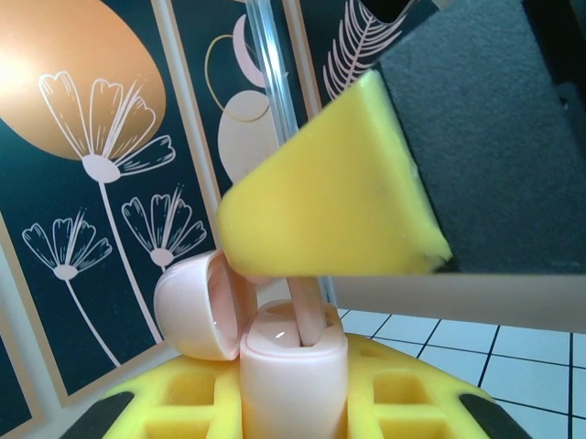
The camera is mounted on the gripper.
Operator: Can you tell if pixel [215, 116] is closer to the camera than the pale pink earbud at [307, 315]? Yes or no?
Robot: No
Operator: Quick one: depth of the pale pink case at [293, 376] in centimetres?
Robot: I'd estimate 6 centimetres.
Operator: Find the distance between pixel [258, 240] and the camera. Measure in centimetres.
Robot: Depth: 7 centimetres.
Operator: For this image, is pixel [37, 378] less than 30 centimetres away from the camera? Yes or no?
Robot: No
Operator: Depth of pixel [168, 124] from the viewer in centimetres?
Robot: It's roughly 65 centimetres from the lens.
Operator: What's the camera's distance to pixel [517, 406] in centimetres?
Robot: Maybe 45 centimetres.
